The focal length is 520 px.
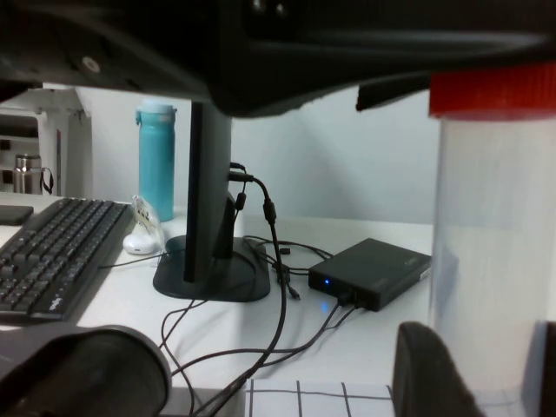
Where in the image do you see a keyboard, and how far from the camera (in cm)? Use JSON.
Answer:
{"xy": [53, 251], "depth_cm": 68.1}

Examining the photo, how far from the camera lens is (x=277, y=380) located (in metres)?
0.450

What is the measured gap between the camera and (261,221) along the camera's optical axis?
91.9 centimetres

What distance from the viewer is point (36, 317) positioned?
533 mm

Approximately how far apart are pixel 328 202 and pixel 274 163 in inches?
5.11

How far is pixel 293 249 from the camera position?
80.1cm

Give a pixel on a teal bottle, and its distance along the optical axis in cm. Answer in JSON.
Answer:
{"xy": [155, 161], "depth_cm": 82.6}

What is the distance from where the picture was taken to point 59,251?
0.683m

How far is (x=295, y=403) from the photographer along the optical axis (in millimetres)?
427

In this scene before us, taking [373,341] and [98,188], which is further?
[98,188]

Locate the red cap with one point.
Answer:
(492, 90)

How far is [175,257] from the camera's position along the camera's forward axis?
0.725 meters

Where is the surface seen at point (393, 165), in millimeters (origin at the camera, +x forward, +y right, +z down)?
(988, 230, -92)

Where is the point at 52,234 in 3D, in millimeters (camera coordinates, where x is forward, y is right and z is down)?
(736, -304, 29)

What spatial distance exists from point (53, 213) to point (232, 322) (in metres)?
0.403

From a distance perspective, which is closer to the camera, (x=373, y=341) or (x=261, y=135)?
(x=373, y=341)

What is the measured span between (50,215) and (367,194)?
0.560 metres

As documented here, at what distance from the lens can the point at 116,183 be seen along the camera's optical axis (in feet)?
3.520

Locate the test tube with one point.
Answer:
(495,242)

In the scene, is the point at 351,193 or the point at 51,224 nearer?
the point at 51,224

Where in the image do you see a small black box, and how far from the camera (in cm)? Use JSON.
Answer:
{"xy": [368, 273], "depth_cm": 67.6}

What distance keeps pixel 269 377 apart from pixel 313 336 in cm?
9.0
